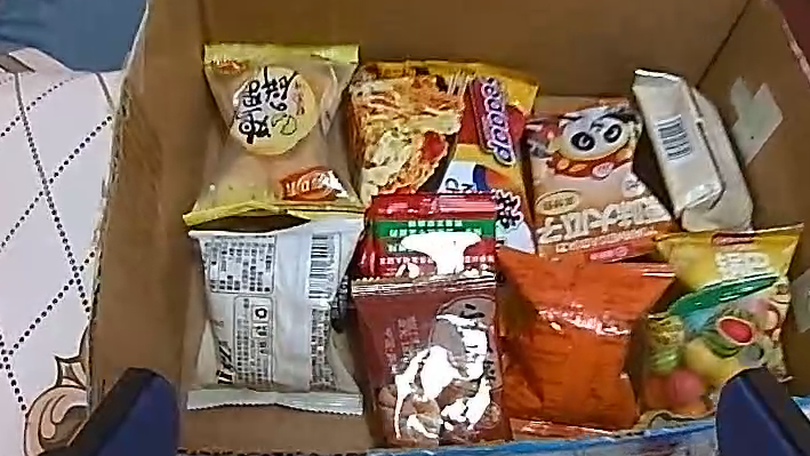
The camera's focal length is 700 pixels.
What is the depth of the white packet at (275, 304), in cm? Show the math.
Physical size ~ 8.0 cm
Edges: (275, 231), (275, 404)
Size in the image = 404 - 231 = 173 px
Distance = focal length * physical size / size in the image = 700 * 8.0 / 173 = 32.4 cm
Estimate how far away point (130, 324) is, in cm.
24.5
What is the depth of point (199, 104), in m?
0.365
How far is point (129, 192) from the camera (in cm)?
26.7
